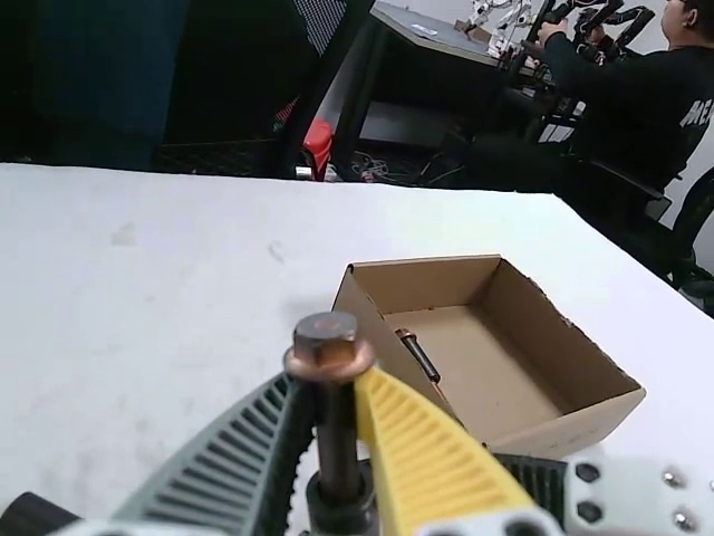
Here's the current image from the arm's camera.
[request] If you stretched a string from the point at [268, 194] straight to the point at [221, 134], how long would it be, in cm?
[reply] 23 centimeters
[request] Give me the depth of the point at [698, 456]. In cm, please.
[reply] 36 centimeters
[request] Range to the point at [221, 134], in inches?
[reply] 26 inches
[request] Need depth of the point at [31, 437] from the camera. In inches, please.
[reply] 9 inches
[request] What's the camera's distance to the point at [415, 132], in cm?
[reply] 235 centimeters
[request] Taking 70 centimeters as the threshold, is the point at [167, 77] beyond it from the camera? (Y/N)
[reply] N
